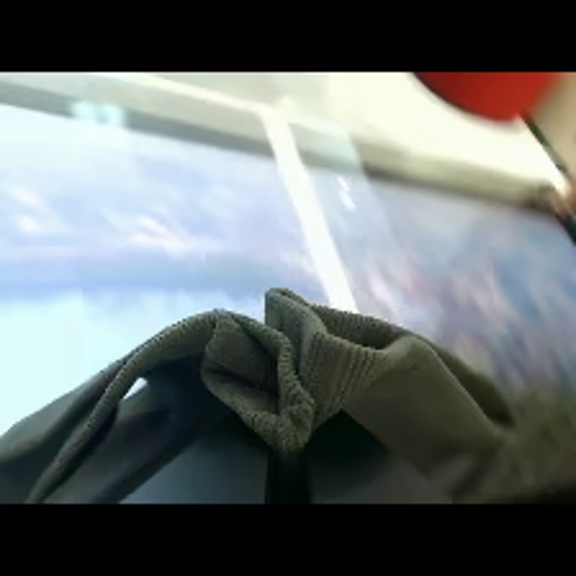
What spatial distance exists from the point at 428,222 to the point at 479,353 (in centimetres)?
23.4

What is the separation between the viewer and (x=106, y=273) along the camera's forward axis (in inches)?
23.55

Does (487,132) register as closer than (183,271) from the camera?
No

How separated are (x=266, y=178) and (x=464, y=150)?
495 millimetres

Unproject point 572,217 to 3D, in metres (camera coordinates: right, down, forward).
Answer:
(0.559, -0.149, 1.136)

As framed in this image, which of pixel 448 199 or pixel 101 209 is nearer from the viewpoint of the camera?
pixel 101 209

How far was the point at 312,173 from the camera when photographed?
86.2cm

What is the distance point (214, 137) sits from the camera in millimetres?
815

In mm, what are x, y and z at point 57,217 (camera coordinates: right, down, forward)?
(-210, -81, 617)

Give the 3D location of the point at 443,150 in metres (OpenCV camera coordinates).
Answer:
(0.309, -0.261, 1.091)

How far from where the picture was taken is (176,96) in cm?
83.8

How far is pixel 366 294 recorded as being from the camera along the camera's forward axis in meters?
0.751

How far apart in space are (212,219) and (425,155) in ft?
1.616

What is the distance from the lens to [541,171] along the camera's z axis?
1.221m

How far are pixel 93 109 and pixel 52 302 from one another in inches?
11.93

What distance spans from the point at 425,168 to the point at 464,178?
8.6 centimetres

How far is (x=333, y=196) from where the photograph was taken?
0.849 meters

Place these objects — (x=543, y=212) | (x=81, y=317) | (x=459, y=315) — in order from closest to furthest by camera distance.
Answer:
(x=81, y=317)
(x=459, y=315)
(x=543, y=212)

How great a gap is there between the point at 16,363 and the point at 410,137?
794 millimetres

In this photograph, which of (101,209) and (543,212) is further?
(543,212)

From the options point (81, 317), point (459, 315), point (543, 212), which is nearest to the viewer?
point (81, 317)

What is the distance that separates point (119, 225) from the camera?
0.645 meters

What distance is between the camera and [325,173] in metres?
0.876
